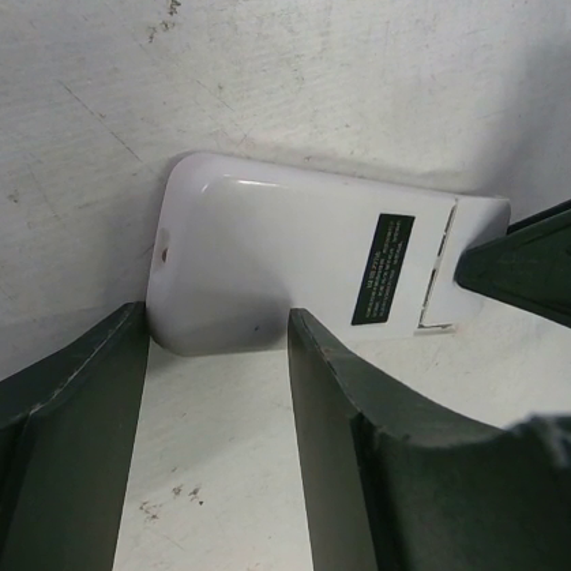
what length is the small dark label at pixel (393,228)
The longest measurement of the small dark label at pixel (393,228) is around 3.6 cm.

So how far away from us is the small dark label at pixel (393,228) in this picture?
Measured from the camera, the small dark label at pixel (393,228) is 16.5 cm away.

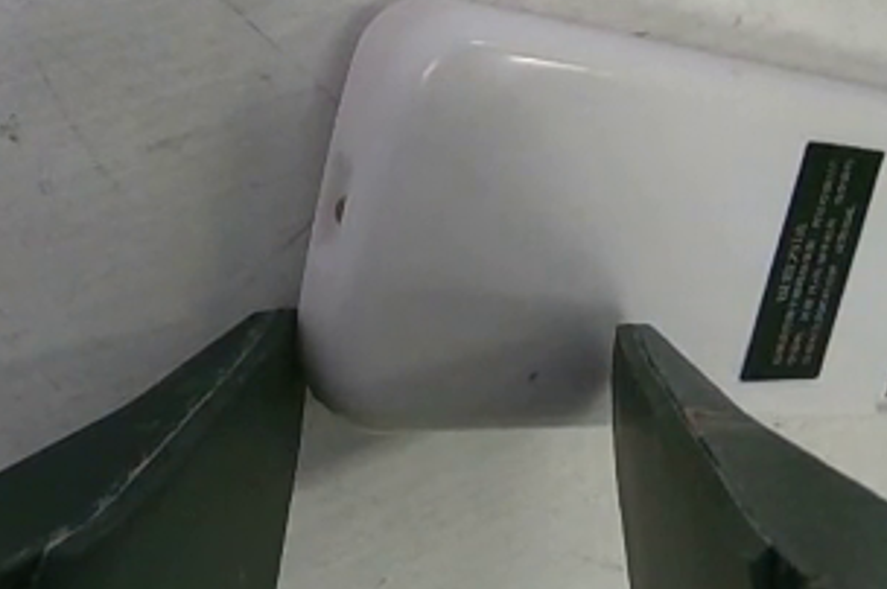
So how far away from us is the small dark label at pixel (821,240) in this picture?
Measured from the camera, the small dark label at pixel (821,240) is 16.7 cm away.

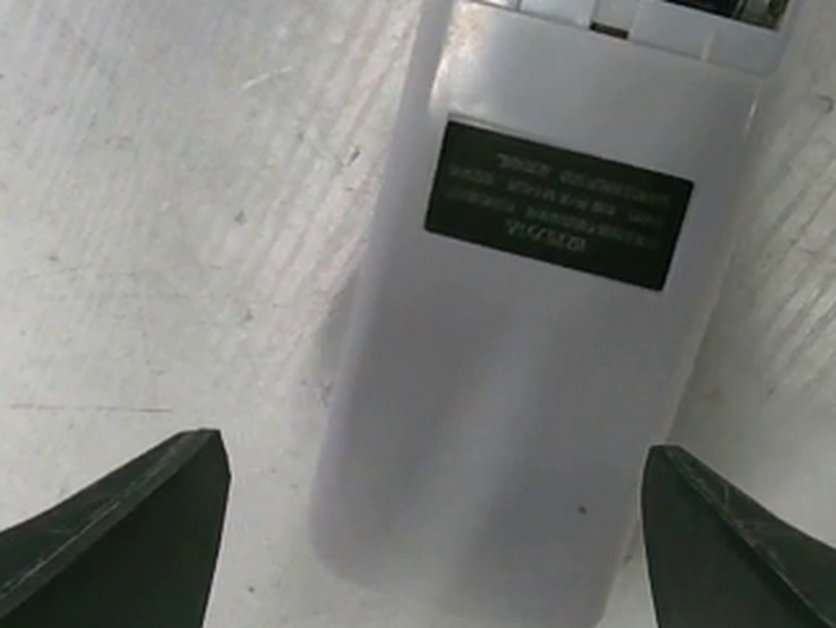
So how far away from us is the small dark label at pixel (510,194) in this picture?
Measured from the camera, the small dark label at pixel (510,194) is 15.0 cm away.

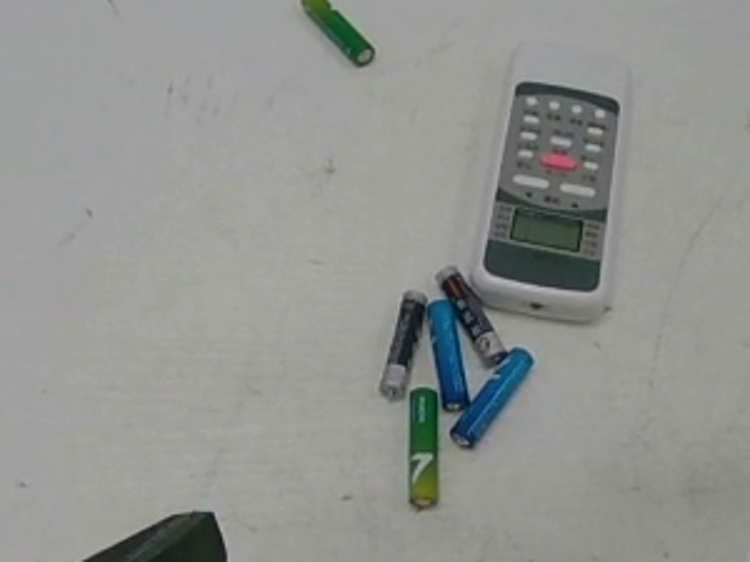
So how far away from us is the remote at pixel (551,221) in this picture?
Measured from the camera, the remote at pixel (551,221) is 38.2 cm away.

